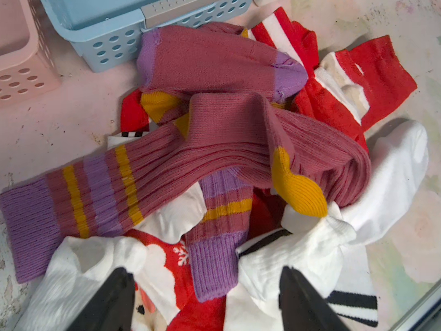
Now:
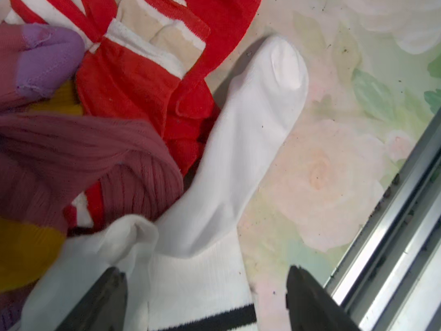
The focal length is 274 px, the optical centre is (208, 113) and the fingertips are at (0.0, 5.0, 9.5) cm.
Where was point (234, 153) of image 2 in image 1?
[388, 189]
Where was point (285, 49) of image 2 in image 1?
[423, 133]
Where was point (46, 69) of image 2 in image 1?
[290, 85]
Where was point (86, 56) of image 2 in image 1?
[303, 85]
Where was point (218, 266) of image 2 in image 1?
[353, 262]
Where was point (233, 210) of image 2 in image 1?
[380, 227]
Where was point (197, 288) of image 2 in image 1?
[343, 270]
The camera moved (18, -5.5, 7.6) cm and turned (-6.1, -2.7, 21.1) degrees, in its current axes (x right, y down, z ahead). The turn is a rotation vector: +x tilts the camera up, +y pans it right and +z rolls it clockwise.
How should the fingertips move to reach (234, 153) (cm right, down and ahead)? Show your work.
Same point in image 1: (388, 189)
Lens distortion: small
Corrected for the turn = (388, 189) rotated by (6.1, 2.7, -21.1) degrees = (415, 88)
Shift in x = 415 − 234 = 181 px
Pixels from centre = 415 − 208 = 207 px
Depth = (focal length × move right − pixels from centre × move ahead) / shift = (274 × 18 − 207 × 7.6) / 181 = (4932 − 1573.2) / 181 = 3358.8 / 181 = 18.6 cm
Right of the camera = (x − centre x) × depth / focal length = (234 − 208) × 18.6 / 274 = 1.8 cm
Down from the camera = (y − centre y) × depth / focal length = (153 − 113) × 18.6 / 274 = 2.7 cm
From the fingertips = (right, down, depth) − fingertips = (1.8, 2.7, 18.6) − (0.0, 5.0, 9.5) = (1.8, -2.3, 9.1) cm
If I closed now, would that point be between the fingertips? no
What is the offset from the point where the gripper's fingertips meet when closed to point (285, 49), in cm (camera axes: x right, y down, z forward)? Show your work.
Same point in image 1: (423, 133)
Lens distortion: small
Corrected for the turn = (423, 133) rotated by (6.1, 2.7, -21.1) degrees = (434, 19)
Shift in x = 434 − 285 = 149 px
Pixels from centre = 434 − 208 = 226 px
Depth = (focal length × move right − pixels from centre × move ahead) / shift = (274 × 18 − 226 × 7.6) / 149 = (4932 − 1717.6) / 149 = 3214.4 / 149 = 21.6 cm
Right of the camera ≈ 6.1 cm
Down from the camera ≈ -4.7 cm
From the fingertips = (right, down, depth) − fingertips = (6.1, -4.7, 21.6) − (0.0, 5.0, 9.5) = (6.1, -9.7, 12.1) cm
If I closed now, would that point be between the fingertips? no
